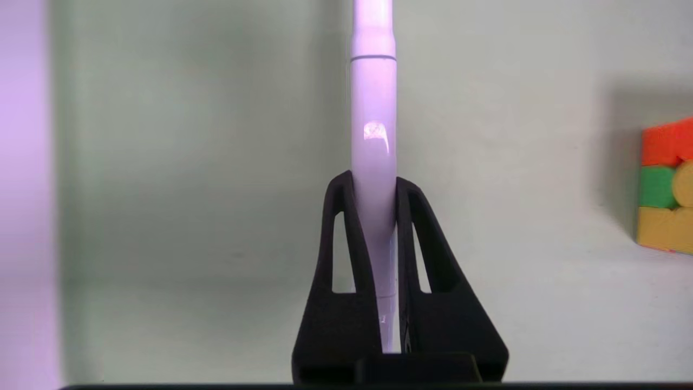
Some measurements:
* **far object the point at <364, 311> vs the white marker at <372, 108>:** the white marker at <372, 108>
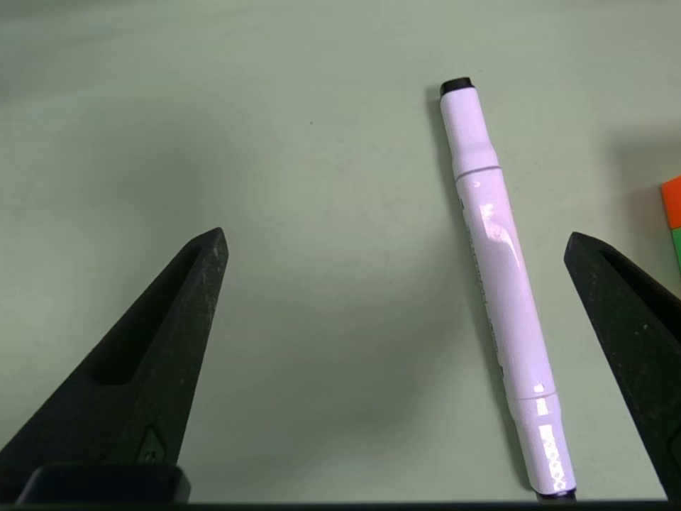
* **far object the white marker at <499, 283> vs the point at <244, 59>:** the point at <244, 59>
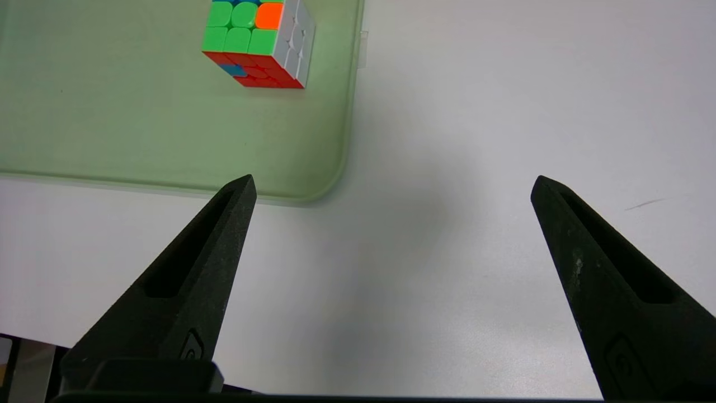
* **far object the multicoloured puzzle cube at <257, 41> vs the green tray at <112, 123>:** the green tray
